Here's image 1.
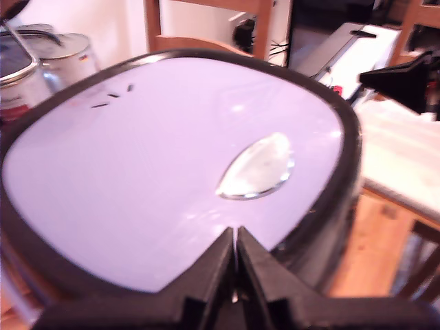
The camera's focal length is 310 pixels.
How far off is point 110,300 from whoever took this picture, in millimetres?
59
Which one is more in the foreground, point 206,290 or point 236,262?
point 206,290
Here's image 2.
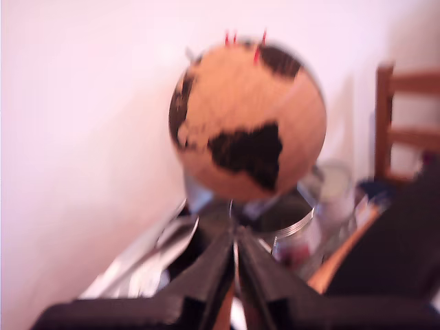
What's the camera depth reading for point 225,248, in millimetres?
108
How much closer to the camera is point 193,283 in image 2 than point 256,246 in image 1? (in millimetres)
24
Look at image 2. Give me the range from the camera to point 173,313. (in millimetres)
54
